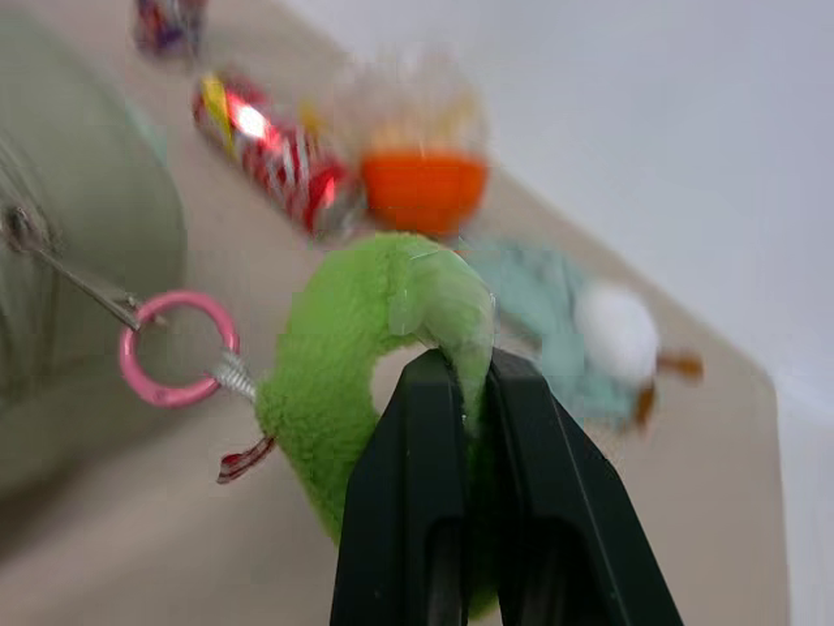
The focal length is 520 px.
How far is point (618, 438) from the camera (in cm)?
35.8
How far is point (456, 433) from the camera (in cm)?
6.8
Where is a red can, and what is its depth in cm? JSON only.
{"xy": [302, 175], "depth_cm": 35.3}
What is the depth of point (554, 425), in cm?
7.0
